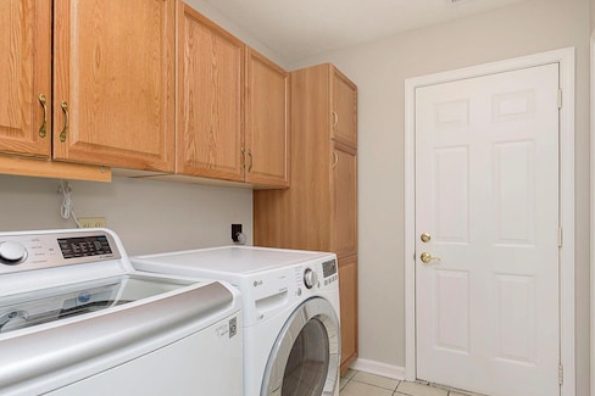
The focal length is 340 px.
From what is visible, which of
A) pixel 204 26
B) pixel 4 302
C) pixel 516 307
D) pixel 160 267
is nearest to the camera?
pixel 4 302

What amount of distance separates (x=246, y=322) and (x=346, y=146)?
5.23 feet

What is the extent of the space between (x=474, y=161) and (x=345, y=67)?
119cm

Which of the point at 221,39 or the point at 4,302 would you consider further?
the point at 221,39

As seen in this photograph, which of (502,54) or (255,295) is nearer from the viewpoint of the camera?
(255,295)

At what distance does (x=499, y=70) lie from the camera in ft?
6.95

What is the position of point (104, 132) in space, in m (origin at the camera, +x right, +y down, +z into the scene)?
(-0.68, -0.23, 1.20)

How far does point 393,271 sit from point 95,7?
2.20 metres

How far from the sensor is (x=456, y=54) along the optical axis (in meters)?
2.26

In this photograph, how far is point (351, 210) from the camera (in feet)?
8.04

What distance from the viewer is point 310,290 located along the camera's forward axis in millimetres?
1411

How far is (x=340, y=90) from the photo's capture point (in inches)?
91.3

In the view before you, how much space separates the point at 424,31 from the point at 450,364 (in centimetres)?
229

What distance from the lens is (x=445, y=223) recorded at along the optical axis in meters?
2.25

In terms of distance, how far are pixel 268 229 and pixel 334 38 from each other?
1491 mm

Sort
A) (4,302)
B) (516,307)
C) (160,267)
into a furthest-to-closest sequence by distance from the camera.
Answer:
(516,307) > (160,267) > (4,302)

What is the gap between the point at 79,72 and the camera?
3.69 feet

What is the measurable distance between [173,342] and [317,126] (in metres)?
1.66

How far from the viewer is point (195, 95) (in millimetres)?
1549

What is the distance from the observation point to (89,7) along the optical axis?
1.16m

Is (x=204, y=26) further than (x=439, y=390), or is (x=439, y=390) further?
(x=439, y=390)

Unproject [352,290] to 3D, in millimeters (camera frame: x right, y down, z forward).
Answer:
(407, 680, 2427)

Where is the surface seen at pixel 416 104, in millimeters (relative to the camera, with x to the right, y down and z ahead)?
(837, -657, 2372)
